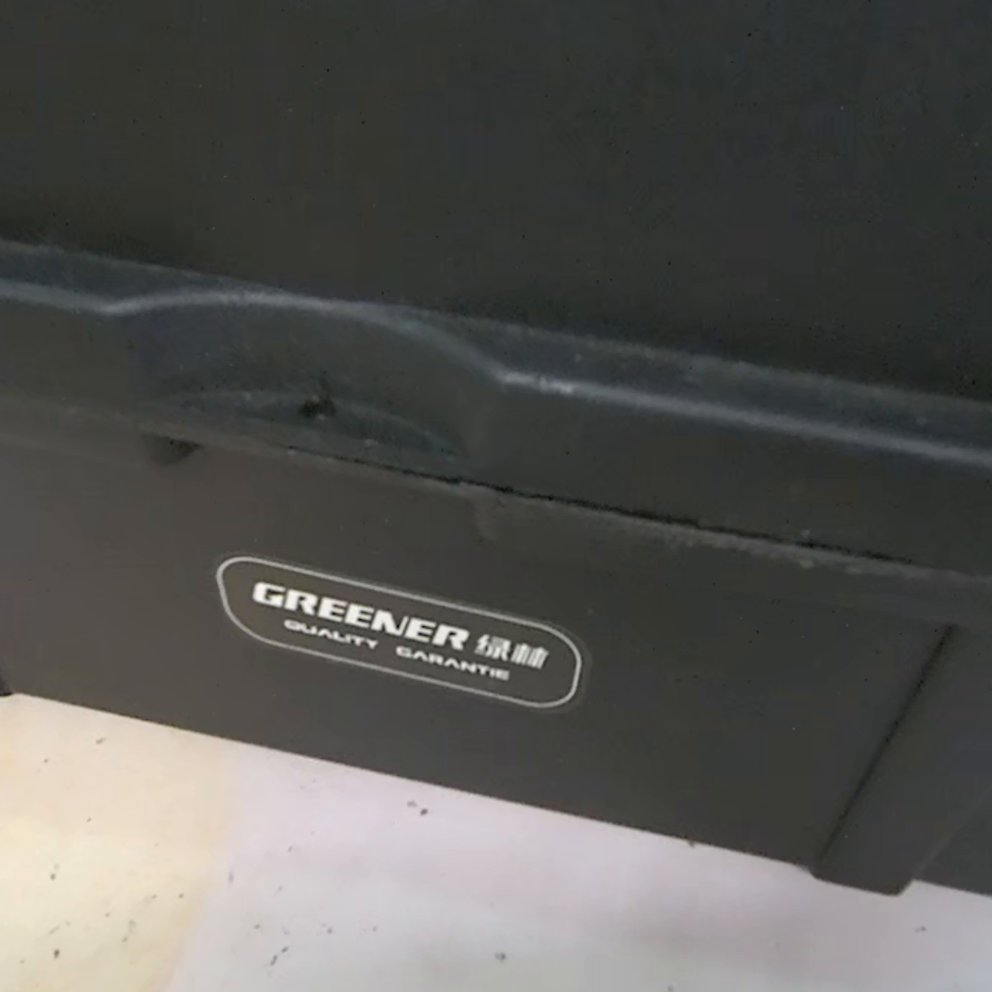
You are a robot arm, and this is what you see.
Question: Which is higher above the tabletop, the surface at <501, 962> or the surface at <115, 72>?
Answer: the surface at <115, 72>

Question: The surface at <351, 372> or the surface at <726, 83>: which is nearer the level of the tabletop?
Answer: the surface at <351, 372>

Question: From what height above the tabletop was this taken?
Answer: about 17.5 centimetres

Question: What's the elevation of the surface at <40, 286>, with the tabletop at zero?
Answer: about 11.3 centimetres

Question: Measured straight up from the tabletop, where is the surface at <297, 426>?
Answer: about 10.1 centimetres

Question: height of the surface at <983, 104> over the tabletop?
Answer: about 14.1 centimetres

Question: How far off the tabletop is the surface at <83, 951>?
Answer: about 0.0 centimetres

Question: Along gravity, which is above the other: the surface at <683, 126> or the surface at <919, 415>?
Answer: the surface at <683, 126>

